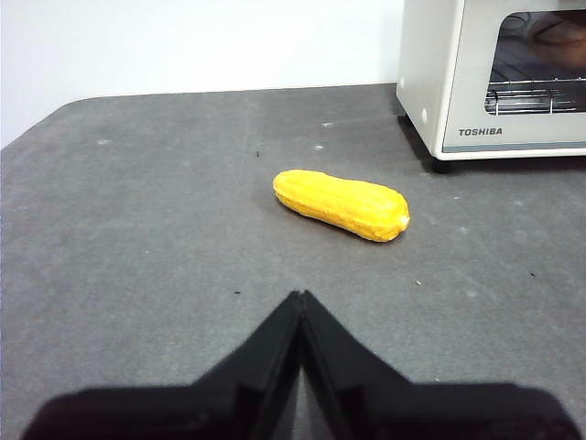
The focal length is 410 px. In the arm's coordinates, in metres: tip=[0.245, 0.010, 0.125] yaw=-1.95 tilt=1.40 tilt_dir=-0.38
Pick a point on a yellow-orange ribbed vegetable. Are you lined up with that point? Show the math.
Yellow-orange ribbed vegetable: at (371, 210)
Spot straight below the gripper: below the picture
Gap right in the picture ≈ 0.054 m
Gap up in the picture ≈ 0.195 m
Picture right, in the arm's axes = (cos(yaw), sin(yaw)) = (cos(-1.95), sin(-1.95)) = (-0.370, -0.929)
Picture up, in the arm's axes = (-sin(yaw), cos(yaw)) = (0.929, -0.370)
Move = gap right × picture right + gap up × picture up = 0.054 × (-0.370, -0.929) + 0.195 × (0.929, -0.370) = (0.161, -0.122) m
Goal = tip + move = (0.245, 0.010) + (0.161, -0.122) = (0.406, -0.112) m
Distance to move = √(0.161² + (-0.122)²) = 0.202 m
Lined up (within 0.02 m)? 0.202 ≥ 0.02, so no
